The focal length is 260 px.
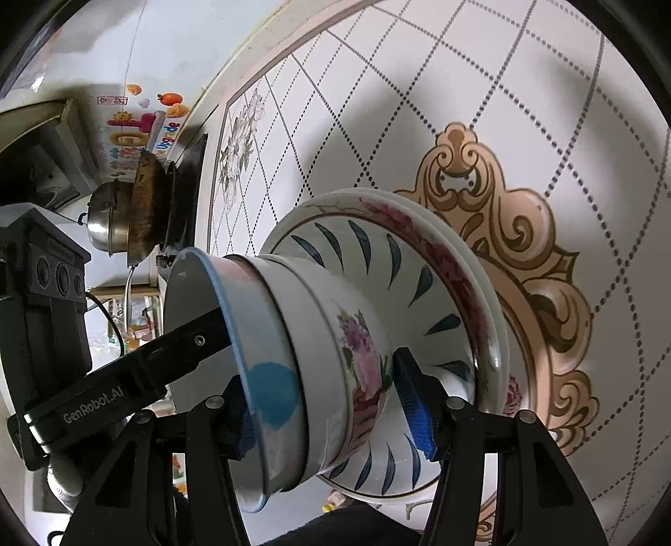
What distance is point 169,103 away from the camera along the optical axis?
0.39 metres

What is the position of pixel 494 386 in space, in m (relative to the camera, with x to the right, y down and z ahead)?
(0.061, 0.038, 0.079)

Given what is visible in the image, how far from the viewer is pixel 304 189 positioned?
21.8cm

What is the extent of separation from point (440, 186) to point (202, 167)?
20.60 inches

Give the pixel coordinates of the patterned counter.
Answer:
(524, 105)

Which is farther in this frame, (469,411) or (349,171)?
(349,171)

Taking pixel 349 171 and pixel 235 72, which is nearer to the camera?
pixel 349 171

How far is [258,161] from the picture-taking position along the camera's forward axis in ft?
0.93

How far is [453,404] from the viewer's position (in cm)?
7.4

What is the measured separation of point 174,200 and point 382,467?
0.60 m

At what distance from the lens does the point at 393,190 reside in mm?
154

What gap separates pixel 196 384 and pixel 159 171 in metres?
0.55

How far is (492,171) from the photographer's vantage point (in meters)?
0.11

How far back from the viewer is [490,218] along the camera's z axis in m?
0.11

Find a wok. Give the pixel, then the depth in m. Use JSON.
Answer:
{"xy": [144, 201], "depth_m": 0.417}

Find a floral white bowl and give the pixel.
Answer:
(360, 357)

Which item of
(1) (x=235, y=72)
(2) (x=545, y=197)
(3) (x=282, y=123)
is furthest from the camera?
(1) (x=235, y=72)

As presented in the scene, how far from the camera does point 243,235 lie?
0.31 metres

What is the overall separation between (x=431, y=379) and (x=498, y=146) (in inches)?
4.78

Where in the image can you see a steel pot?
[107,222]

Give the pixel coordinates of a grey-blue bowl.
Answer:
[260,336]

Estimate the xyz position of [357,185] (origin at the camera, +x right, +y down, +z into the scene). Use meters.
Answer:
(0.018, -0.071, 0.175)
